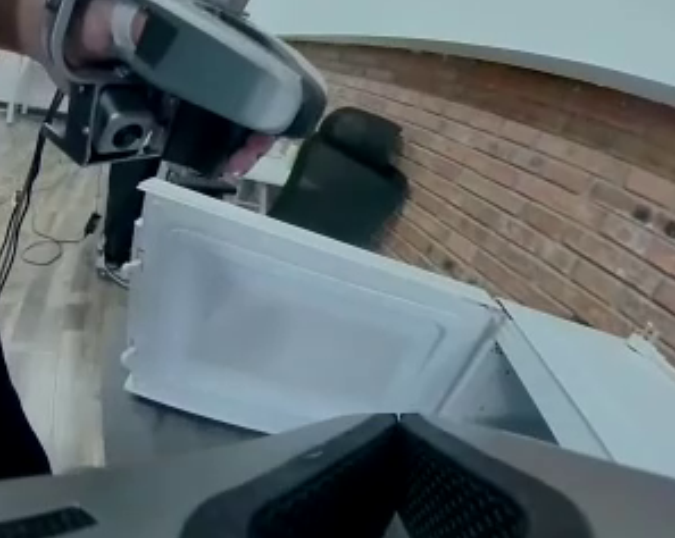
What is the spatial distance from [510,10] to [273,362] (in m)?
0.920

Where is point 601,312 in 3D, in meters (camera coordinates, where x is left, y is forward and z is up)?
(-0.549, 0.587, -0.102)

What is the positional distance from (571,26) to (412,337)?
73.7 centimetres

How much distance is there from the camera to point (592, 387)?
0.221 metres

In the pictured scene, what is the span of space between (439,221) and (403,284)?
0.728m

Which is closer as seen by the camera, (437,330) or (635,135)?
(437,330)

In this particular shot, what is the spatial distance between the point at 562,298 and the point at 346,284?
0.610 m

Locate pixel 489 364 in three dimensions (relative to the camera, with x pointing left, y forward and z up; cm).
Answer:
(-16.1, 34.0, -10.6)

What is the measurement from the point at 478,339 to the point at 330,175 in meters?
1.000

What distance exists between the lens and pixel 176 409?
1.233 feet

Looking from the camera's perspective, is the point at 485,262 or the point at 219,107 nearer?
the point at 219,107

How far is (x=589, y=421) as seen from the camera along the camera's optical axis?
181 millimetres

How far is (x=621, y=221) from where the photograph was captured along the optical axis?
0.552 meters

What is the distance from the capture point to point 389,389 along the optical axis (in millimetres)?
369

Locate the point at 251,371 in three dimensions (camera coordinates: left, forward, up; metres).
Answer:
(0.092, 0.359, -0.107)

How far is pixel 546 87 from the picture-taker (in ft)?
2.255

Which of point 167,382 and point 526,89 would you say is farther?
point 526,89

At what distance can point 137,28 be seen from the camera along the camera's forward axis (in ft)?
0.391

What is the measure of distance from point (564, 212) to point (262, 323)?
2.285 feet

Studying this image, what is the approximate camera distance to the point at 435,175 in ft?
3.265

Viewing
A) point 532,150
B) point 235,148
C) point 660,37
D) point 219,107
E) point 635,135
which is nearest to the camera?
point 219,107

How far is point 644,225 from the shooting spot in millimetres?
513

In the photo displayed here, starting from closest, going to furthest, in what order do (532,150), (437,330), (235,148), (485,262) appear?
1. (235,148)
2. (437,330)
3. (532,150)
4. (485,262)
